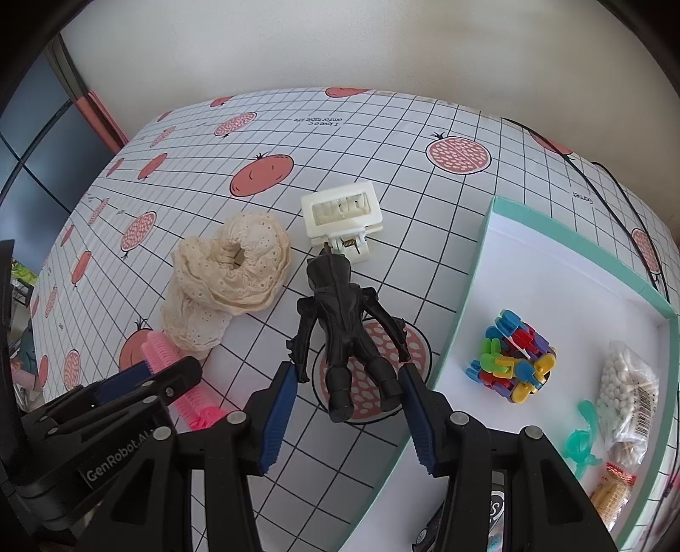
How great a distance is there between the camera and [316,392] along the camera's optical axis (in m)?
0.164

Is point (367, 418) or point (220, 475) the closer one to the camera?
point (220, 475)

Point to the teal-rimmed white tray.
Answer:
(548, 272)

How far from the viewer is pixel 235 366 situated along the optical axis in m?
0.181

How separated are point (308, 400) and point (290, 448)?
0.038 m

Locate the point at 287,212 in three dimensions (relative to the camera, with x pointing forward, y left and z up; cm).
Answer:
(22.0, 4.7, 7.1)

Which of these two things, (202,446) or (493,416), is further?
(493,416)

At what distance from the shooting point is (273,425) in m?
0.076

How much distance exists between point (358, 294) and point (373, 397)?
68 millimetres

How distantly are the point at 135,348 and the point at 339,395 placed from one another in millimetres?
228

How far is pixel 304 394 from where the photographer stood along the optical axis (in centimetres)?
16.6

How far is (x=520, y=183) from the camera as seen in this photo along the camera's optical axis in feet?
0.620

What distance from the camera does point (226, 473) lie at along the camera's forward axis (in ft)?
0.157

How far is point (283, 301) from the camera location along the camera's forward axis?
0.625 ft

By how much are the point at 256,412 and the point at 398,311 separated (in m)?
0.116

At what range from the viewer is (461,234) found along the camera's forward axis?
179 millimetres

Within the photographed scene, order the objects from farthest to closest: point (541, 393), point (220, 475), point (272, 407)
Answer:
point (541, 393) > point (272, 407) > point (220, 475)

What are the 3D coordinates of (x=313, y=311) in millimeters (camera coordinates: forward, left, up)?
(132, 13, -10)
